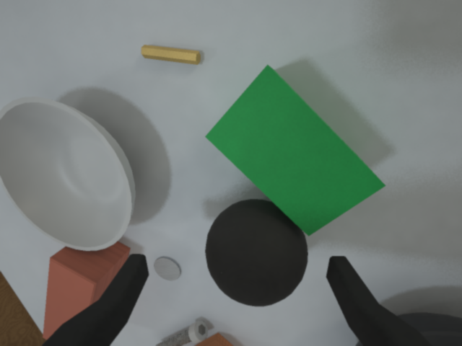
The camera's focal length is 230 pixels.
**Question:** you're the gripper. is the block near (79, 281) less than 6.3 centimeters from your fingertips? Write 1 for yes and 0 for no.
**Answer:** 0

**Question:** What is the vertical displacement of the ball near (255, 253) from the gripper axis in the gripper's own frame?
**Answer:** up: 1.7 centimeters

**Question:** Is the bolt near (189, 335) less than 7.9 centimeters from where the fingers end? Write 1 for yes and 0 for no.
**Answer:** 0

